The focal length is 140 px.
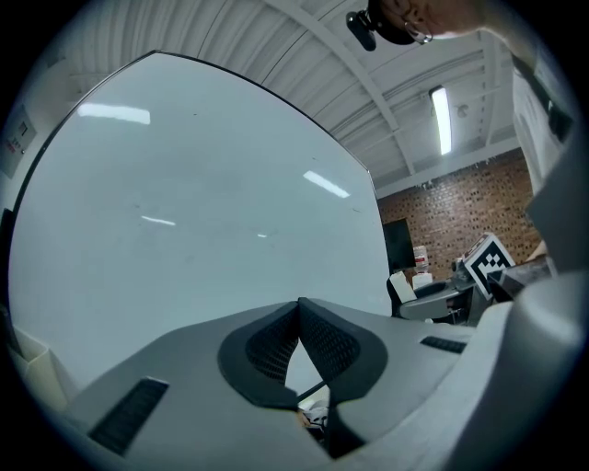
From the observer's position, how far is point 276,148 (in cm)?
30.6

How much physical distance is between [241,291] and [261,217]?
0.418ft

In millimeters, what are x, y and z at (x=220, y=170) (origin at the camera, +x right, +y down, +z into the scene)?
(-129, -109, 208)

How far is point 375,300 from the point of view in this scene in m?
0.47

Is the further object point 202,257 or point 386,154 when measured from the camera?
point 386,154

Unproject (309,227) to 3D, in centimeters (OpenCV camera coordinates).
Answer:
(3.1, -1.5, 31.5)

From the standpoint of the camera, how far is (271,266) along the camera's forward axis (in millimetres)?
231

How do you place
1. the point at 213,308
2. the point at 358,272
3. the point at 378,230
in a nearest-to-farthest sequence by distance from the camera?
the point at 213,308
the point at 358,272
the point at 378,230

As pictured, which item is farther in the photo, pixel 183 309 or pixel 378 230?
pixel 378 230

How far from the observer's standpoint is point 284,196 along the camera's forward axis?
0.944ft

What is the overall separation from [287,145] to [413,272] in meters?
2.64

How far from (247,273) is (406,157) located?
2863mm

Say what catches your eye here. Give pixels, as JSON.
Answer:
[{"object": "brick wall", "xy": [460, 208]}]

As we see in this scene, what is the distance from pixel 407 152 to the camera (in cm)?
169.4

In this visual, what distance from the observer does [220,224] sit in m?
0.19

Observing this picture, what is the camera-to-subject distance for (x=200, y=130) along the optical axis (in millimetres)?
192

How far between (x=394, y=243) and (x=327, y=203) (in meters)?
1.84

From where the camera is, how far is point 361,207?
544mm
